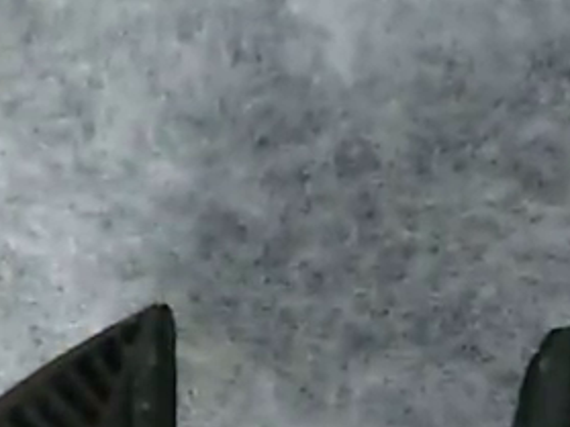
Query: How far away does the surface at (432,78) sit from the point where this was shot, in inches? Answer in JSON.
Result: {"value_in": 5.3}
Query: Tell me the distance from the camera to the surface at (562,37). In inches, please. Answer in JSON.
Result: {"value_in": 5.3}
Query: what's the real distance the surface at (5,109) to the surface at (378,256)
In inches, please. Answer in JSON.
Result: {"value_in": 2.3}
Query: Quick one: depth of the surface at (29,78), in inches? Answer in JSON.
Result: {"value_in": 5.1}
Query: distance the surface at (432,78) and the surface at (562,37)
In inches, please. Answer in JSON.
Result: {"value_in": 0.8}
Query: Checking: how far is the surface at (378,256) from my camera right now, in inches? Answer in JSON.
Result: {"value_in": 5.5}
Query: How much is the distance from the surface at (29,78) to the surface at (170,139), in inches? Answer in JSON.
Result: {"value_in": 0.9}
